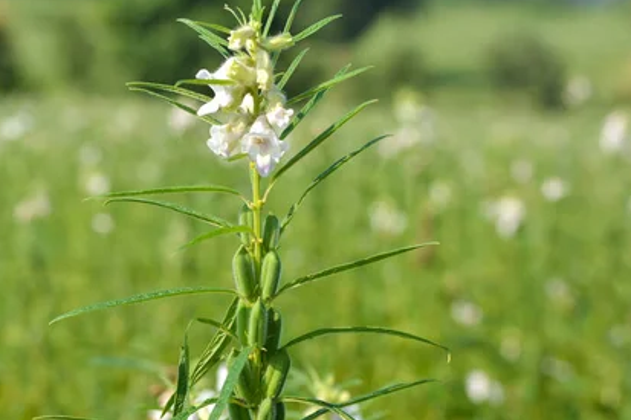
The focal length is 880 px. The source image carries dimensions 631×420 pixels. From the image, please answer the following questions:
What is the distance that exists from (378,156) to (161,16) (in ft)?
129

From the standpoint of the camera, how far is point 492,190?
7142 mm

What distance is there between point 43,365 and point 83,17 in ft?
166

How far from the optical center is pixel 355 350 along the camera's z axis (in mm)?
4037

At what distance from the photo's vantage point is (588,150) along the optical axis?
11314 mm

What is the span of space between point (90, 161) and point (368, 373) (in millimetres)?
3502

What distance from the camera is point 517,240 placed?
4.97 m

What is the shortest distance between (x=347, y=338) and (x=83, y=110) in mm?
10488

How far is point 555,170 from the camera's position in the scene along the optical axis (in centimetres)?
842

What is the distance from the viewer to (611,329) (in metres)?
4.62

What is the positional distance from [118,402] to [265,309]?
2.91 m

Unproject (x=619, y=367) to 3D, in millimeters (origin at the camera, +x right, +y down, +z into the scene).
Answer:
(1406, 728, 4154)

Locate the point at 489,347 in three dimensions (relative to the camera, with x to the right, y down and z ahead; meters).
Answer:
(0.69, 0.55, 3.54)

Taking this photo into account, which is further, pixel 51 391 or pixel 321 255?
pixel 321 255

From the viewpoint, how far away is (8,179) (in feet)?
22.8

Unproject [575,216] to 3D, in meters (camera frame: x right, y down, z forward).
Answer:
(2.00, 0.05, 6.88)

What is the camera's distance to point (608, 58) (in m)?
53.2

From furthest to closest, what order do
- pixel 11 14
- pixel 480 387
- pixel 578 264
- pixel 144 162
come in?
pixel 11 14 → pixel 144 162 → pixel 578 264 → pixel 480 387

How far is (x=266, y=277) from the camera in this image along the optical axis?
2.82ft

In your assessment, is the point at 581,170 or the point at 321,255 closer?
the point at 321,255

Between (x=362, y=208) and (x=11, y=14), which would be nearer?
(x=362, y=208)

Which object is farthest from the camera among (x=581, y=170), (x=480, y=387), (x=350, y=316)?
(x=581, y=170)

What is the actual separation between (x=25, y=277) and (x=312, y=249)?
2.02 m
